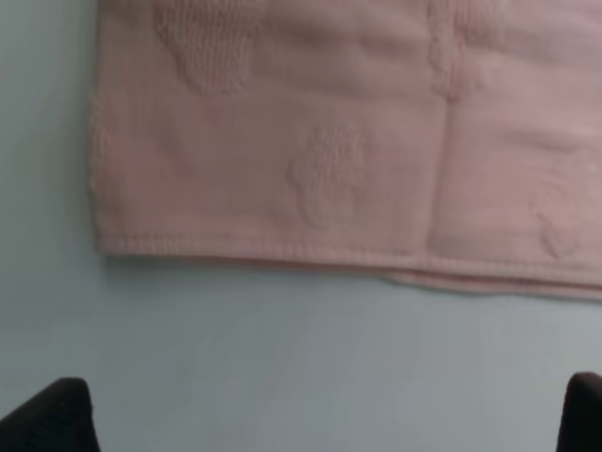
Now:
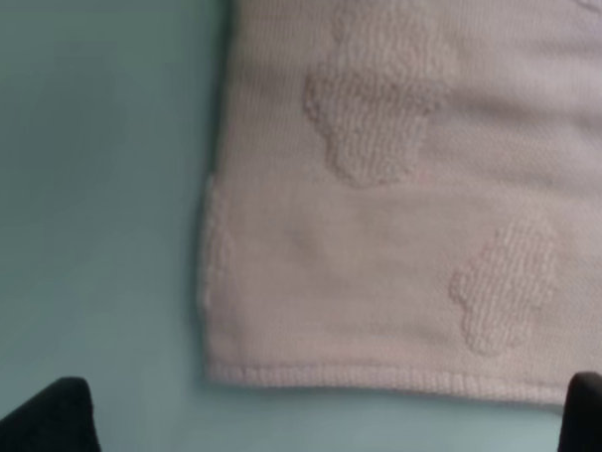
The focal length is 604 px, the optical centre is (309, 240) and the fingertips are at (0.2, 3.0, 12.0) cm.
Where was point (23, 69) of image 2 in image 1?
out of view
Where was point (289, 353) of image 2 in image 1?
[161, 227]
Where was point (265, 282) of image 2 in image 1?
[138, 169]
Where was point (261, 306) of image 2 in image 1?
[136, 188]
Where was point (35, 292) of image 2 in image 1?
out of view
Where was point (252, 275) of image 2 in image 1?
[127, 163]
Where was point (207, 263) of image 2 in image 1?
[90, 154]
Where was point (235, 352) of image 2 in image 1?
[118, 225]
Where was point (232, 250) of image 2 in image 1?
[110, 143]
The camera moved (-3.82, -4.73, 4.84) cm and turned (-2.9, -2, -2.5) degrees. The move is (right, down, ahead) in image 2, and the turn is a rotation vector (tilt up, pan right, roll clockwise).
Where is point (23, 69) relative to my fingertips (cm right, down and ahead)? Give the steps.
Match in image 1: out of view, so can't triangulate
Estimated depth ≈ 15.1 cm
Right of the camera = (x − centre x) × depth ÷ focal length = (23 − 309) × 15.1 ÷ 604 = -7.1 cm
Down from the camera = (y − centre y) × depth ÷ focal length = (69 − 240) × 15.1 ÷ 604 = -4.3 cm
From the fingertips = (right, down, depth) − fingertips = (-7.1, -4.3, 15.1) − (0.2, 3.0, 12.0) = (-7.3, -7.3, 3.1) cm
Between the fingers? no
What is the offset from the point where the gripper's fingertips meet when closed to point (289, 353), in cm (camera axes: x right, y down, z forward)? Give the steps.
Match in image 1: (161, 227)
Lens distortion: small
With the camera's turn undone = (161, 227) rotated by (2.9, 2, 2.5) degrees = (184, 191)
Disparity in y = 191 − 353 = -162 px
Pixels from centre = 191 − 240 = -49 px
Depth = (focal length × move down − pixels from centre × move ahead) ÷ disparity = (604 × (-4.73) − (-49) × 4.84) ÷ (-162) = (-2856.92 − (-237.16)) ÷ (-162) = -2619.76 ÷ (-162) = 16.2 cm
Right of the camera = (x − centre x) × depth ÷ focal length = (289 − 309) × 16.2 ÷ 604 = -0.5 cm
Down from the camera = (y − centre y) × depth ÷ focal length = (353 − 240) × 16.2 ÷ 604 = 3.0 cm
From the fingertips = (right, down, depth) − fingertips = (-0.5, 3.0, 16.2) − (0.2, 3.0, 12.0) = (-0.7, 0.0, 4.2) cm
Between the fingers? no
